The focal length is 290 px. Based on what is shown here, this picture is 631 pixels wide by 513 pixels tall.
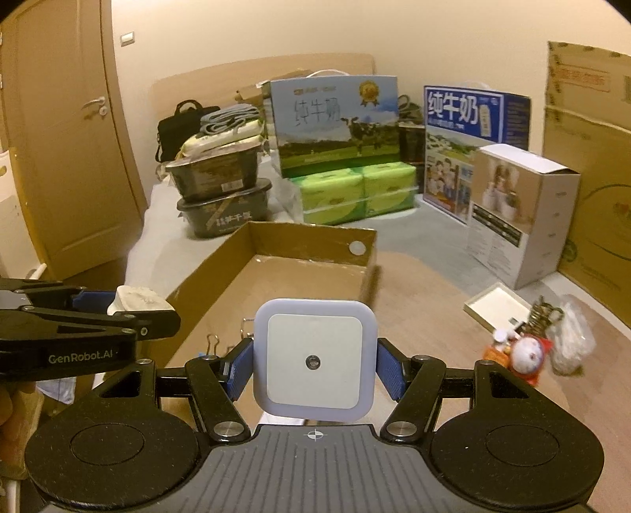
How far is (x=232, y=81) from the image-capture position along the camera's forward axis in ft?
4.198

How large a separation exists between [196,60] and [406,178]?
4.562 feet

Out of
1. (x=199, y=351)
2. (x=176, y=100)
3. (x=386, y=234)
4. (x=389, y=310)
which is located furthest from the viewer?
(x=176, y=100)

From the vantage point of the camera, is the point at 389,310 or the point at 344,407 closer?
the point at 344,407

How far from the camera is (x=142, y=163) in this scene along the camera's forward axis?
1385mm

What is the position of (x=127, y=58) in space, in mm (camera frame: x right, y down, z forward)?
(-1012, -1159, 1029)

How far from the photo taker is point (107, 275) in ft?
4.952

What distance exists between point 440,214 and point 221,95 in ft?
4.299

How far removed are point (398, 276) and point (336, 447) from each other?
1.277 ft

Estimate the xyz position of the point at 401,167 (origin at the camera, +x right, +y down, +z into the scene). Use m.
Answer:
(0.183, -0.221, 0.573)

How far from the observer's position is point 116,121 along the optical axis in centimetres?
119.1

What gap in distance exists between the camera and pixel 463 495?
0.118ft

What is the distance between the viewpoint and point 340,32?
4.399ft

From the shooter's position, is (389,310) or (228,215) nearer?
(389,310)

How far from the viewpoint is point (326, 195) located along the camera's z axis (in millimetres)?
530

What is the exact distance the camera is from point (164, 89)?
1.186 m

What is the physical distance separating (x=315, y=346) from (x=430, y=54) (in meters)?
1.595

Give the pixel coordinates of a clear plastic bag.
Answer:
[572,339]
